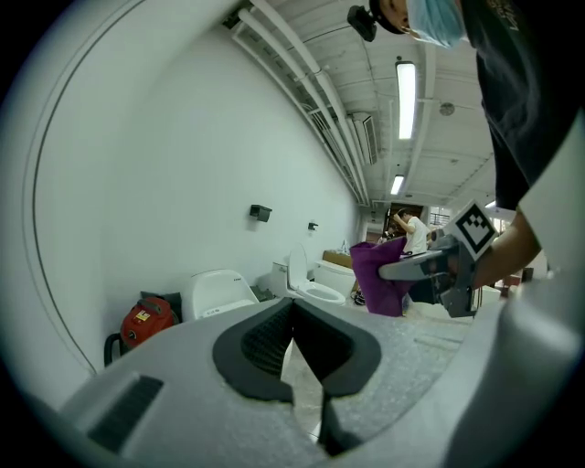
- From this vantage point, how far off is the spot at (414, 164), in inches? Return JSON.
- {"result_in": 83.2}
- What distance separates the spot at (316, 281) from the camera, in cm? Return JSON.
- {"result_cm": 216.0}
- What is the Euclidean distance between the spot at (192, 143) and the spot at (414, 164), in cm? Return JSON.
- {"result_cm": 353.4}
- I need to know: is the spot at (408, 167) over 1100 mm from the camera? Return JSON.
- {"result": true}
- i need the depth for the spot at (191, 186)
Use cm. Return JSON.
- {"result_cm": 76.7}
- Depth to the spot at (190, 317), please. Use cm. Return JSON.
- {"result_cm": 50.2}
